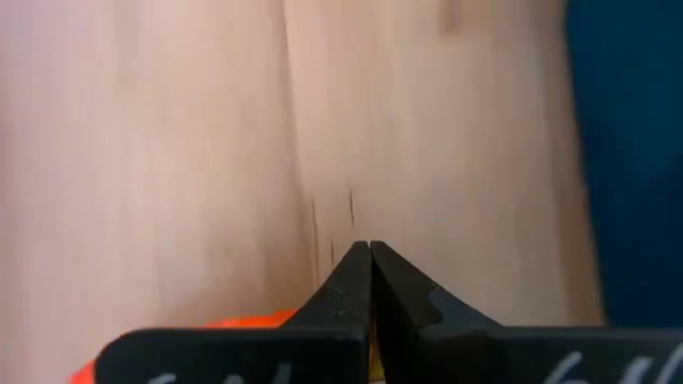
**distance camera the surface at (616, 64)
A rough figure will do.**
The image puts the surface at (616, 64) at a depth of 124 mm.

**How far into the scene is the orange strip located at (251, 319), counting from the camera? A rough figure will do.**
The z-distance from the camera to the orange strip located at (251, 319) is 141 mm.

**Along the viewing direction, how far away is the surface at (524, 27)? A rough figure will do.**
Relative to the camera, the surface at (524, 27) sits at a depth of 151 mm.

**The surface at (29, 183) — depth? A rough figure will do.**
Seen from the camera, the surface at (29, 183) lies at a depth of 140 mm.

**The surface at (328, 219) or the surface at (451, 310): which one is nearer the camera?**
Out of the surface at (328, 219) and the surface at (451, 310), closest to the camera is the surface at (451, 310).

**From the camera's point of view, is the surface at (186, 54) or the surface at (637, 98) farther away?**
Depth comparison of the surface at (637, 98) and the surface at (186, 54): the farther is the surface at (186, 54).

